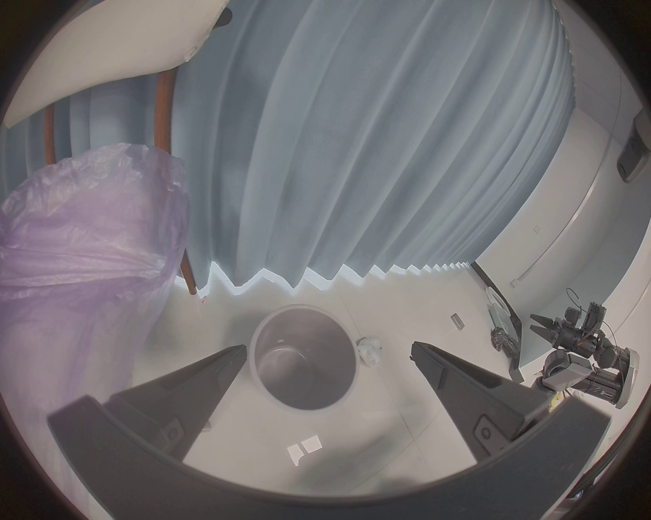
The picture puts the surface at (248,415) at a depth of 34.7 centimetres.
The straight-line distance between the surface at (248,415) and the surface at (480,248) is 241.6 centimetres.
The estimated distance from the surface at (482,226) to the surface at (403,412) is 147.5 centimetres.
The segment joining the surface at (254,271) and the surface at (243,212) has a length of 28.7 centimetres.
